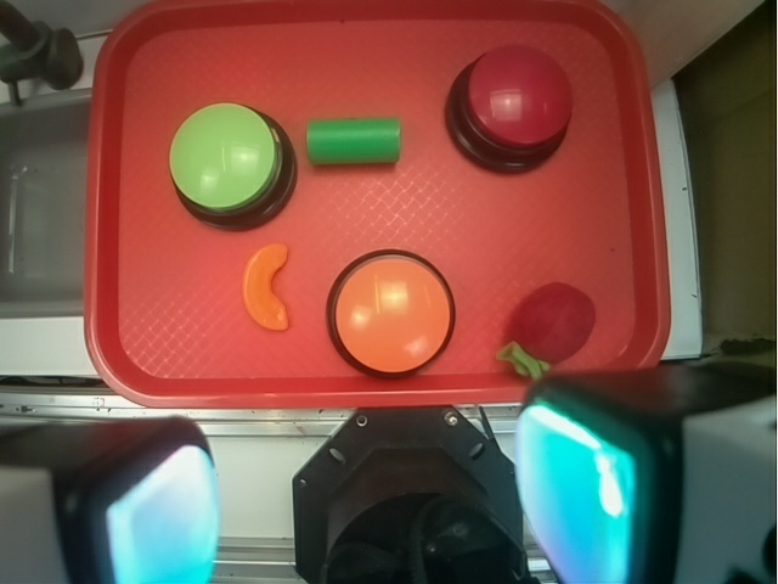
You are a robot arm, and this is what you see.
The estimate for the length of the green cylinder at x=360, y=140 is 6.4 cm.
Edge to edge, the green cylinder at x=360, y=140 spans 2.9 cm.
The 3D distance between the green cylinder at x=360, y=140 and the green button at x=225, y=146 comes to 8.9 cm.
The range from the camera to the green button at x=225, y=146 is 25.6 cm.
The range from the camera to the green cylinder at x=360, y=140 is 27.2 cm.
